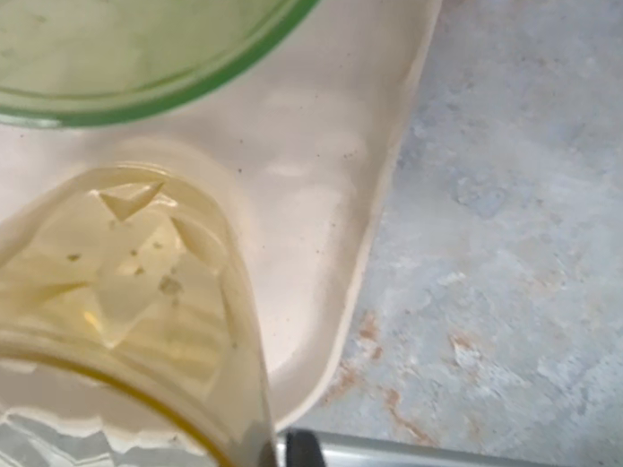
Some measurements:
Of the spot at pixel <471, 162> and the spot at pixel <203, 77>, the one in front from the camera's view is the spot at pixel <203, 77>.
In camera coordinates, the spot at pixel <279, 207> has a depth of 16 centimetres.
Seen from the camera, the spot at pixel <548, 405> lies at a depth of 21 centimetres.
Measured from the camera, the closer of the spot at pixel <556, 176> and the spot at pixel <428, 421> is the spot at pixel <556, 176>.
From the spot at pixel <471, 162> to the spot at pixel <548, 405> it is 9 centimetres.
